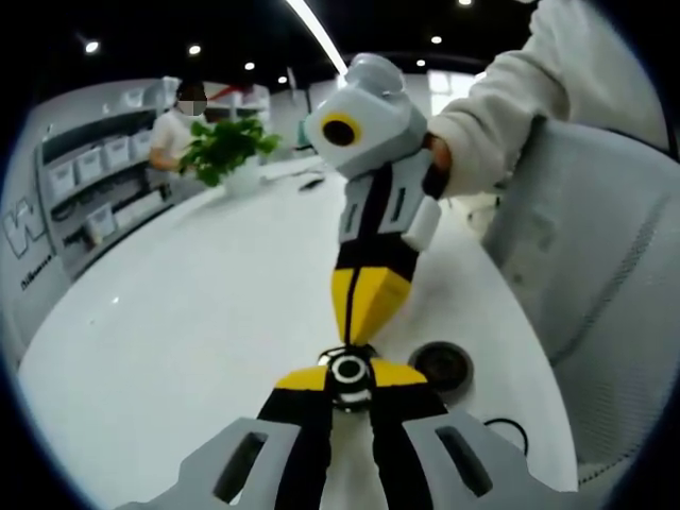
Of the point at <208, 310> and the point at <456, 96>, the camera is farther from the point at <456, 96>.
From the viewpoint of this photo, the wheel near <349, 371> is 12.0 cm away.
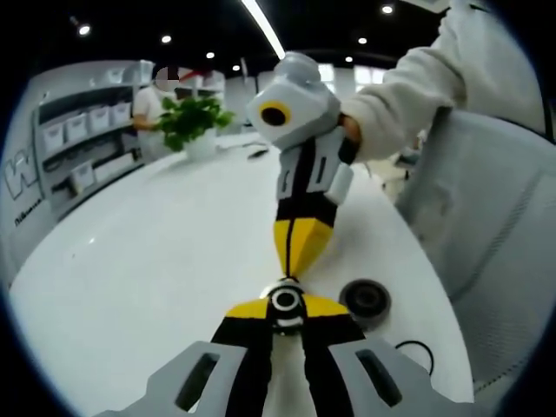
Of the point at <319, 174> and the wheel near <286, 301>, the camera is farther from the point at <319, 174>.
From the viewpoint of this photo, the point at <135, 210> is 33.3 cm away.
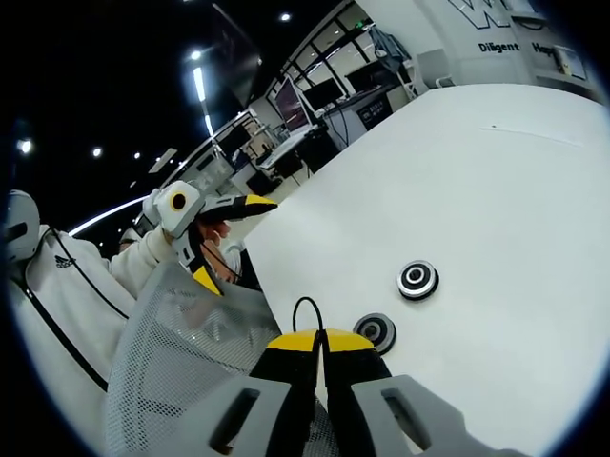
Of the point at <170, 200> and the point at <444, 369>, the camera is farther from the point at <170, 200>.
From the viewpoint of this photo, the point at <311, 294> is 28.0 cm away.
